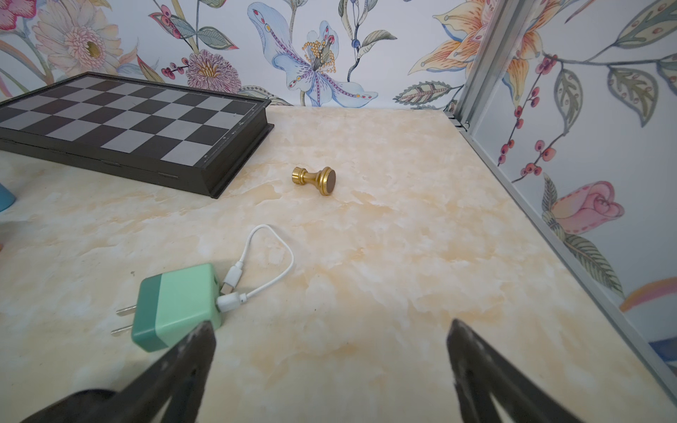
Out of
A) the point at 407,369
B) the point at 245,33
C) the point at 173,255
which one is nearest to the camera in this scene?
the point at 407,369

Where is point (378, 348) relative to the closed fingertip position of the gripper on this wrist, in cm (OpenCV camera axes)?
(3.3, 4.6, 7.3)

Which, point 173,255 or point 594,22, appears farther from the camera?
point 594,22

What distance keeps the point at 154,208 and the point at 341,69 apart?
353 millimetres

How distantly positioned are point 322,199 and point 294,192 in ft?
0.107

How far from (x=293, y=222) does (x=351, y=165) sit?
0.119 m

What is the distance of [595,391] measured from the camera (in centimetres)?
15.7

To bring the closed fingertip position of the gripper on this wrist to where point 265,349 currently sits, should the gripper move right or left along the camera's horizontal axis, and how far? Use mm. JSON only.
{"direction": "left", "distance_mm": 46}

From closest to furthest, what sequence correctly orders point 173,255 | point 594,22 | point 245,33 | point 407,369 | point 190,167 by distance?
point 407,369 < point 173,255 < point 190,167 < point 594,22 < point 245,33

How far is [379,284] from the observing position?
20.1 cm

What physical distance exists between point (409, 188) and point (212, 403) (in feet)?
0.850

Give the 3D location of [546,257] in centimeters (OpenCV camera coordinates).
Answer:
(20.9, 4.9, 22.9)

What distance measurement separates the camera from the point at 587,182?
0.287 metres

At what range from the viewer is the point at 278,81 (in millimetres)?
432

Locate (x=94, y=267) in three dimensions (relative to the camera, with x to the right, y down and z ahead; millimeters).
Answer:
(-200, 51, 200)

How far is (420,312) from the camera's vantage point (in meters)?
0.187

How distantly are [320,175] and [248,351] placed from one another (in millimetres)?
165

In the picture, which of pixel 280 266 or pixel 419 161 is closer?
pixel 280 266

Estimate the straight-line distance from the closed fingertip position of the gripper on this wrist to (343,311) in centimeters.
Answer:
9.4

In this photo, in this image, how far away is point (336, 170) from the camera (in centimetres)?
30.6

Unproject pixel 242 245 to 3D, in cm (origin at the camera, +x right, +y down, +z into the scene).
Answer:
(-8.3, 3.7, 22.1)

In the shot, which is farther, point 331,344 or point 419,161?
point 419,161

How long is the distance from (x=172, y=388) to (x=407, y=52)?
0.486 meters

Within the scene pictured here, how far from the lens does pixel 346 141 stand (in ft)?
1.168

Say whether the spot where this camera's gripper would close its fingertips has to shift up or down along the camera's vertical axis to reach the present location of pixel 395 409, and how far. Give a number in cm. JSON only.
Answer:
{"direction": "down", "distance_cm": 6.8}

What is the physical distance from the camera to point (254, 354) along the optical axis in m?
0.162

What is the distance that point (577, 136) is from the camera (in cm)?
29.8
